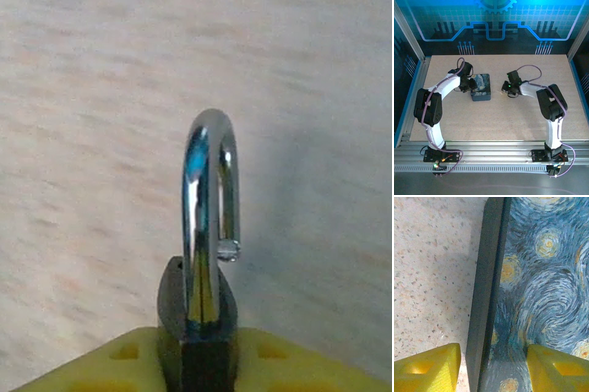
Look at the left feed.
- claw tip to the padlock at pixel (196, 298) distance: 0.026 meters.
